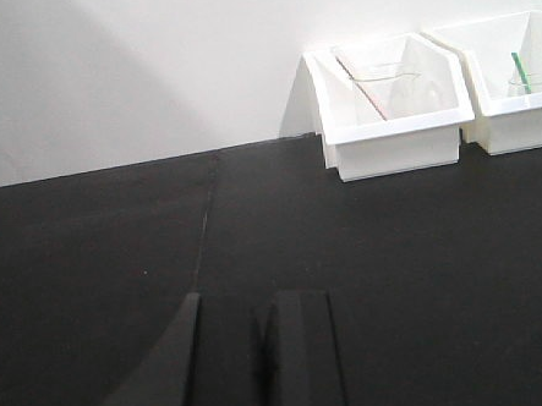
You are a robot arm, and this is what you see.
(1) How much farther off is the spot at column 449, row 15 than the spot at column 343, row 236?
Solution: 256 millimeters more distance.
(2) Locate the black table and estimate the distance from the camera (millimetres). It may not be in the frame, in which case answer n/a.
Solution: column 472, row 319, 411 millimeters
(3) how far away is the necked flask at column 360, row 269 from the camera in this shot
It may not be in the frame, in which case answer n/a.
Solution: n/a
(4) In this picture, how far from the camera is the green rod at column 521, row 73? It may not be in the frame, in which case answer n/a.
Solution: Looks like 814 millimeters.
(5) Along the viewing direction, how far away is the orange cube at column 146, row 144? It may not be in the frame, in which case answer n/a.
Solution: n/a
